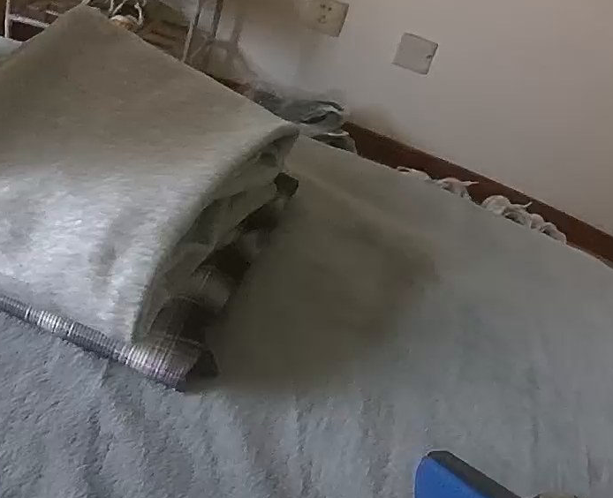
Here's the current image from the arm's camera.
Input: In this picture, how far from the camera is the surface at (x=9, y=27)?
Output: 1408mm
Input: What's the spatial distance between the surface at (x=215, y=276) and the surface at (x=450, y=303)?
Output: 185mm
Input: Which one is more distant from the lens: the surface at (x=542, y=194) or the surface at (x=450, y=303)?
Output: the surface at (x=542, y=194)
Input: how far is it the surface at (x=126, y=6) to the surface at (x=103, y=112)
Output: 1048mm
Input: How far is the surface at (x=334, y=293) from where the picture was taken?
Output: 452mm
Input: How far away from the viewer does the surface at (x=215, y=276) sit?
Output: 401mm
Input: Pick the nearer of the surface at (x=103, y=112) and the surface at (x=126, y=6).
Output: the surface at (x=103, y=112)
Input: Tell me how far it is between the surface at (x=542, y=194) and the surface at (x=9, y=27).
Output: 1372mm
